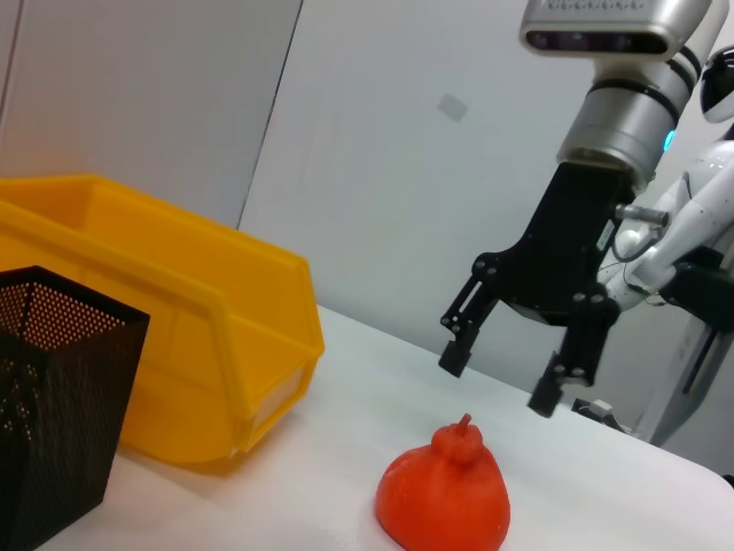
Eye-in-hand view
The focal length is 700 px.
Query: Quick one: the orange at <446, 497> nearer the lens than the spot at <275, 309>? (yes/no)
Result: Yes
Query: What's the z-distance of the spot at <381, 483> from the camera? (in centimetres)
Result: That's 44.2 centimetres.
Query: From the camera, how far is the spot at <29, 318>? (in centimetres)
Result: Approximately 37.1 centimetres.
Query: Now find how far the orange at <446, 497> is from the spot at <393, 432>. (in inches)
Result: Just about 6.5 inches.
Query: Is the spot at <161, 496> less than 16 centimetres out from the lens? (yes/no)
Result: No
